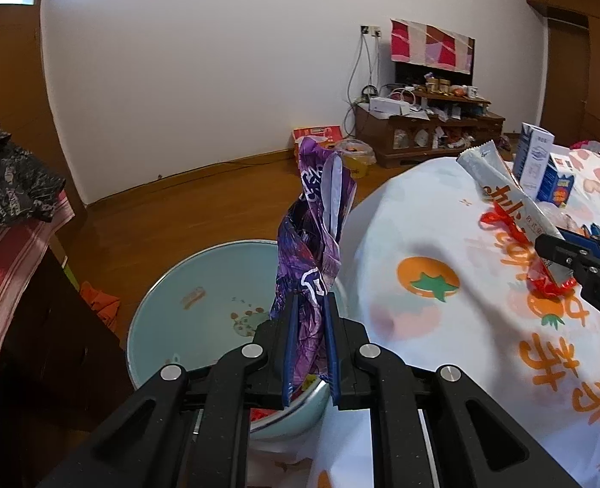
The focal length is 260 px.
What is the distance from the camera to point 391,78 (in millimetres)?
1794

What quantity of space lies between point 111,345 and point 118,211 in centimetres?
142.2

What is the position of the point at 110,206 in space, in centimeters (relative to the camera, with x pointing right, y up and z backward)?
(-157.6, 29.1, -175.0)

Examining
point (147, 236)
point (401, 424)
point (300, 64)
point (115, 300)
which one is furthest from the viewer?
point (300, 64)

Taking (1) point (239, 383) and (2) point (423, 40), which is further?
(2) point (423, 40)

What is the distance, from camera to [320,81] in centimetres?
172.1

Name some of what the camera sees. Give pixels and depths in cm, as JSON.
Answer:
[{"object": "light blue bin", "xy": [167, 322], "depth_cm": 28.2}, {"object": "crumpled purple wrapper", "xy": [313, 228], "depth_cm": 14.5}, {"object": "cluttered TV stand", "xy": [429, 125], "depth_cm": 167.1}]

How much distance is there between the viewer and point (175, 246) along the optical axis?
1.32 m

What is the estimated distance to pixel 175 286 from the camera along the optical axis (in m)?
0.29

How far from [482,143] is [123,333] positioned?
117.60 inches

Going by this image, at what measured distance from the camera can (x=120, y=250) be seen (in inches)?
51.76

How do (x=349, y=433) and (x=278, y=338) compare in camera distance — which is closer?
(x=278, y=338)

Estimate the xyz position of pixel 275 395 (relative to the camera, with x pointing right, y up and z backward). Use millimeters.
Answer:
(-7, -42, -64)

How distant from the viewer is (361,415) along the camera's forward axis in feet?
0.54

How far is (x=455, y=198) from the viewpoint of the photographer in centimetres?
33.9

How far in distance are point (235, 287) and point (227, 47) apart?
1799 millimetres

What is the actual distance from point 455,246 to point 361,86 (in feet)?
6.63

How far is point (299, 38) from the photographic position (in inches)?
57.71
